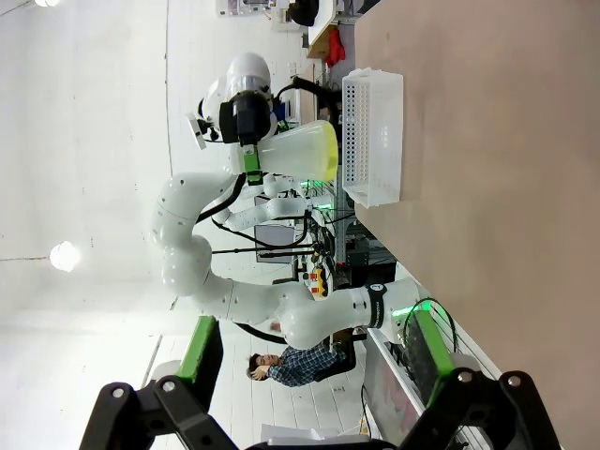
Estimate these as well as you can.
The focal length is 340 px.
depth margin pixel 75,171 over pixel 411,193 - 3.56 m
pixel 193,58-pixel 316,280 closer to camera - pixel 316,280
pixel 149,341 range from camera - 3.49 m
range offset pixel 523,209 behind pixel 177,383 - 0.24 m
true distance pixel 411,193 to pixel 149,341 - 3.71 m
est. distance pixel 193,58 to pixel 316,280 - 3.69 m
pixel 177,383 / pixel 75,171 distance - 5.36 m
